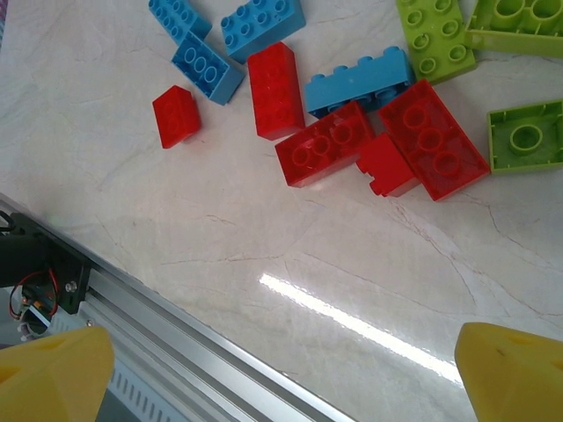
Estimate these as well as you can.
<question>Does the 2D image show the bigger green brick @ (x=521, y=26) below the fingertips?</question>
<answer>No</answer>
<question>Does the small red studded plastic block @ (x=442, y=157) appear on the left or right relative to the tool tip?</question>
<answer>Right</answer>
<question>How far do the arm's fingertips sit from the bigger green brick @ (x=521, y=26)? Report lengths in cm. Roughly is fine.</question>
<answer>20 cm</answer>
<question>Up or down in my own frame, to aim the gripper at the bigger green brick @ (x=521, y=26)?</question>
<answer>Up</answer>
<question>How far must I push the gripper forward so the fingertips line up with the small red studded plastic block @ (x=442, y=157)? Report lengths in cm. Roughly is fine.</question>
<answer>12 cm</answer>
